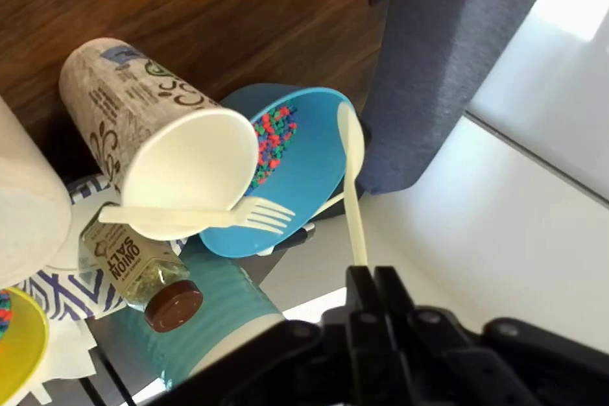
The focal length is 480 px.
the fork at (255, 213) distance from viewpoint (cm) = 34.1
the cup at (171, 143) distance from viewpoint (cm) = 24.4
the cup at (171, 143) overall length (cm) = 13.4
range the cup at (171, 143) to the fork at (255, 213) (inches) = 4.2
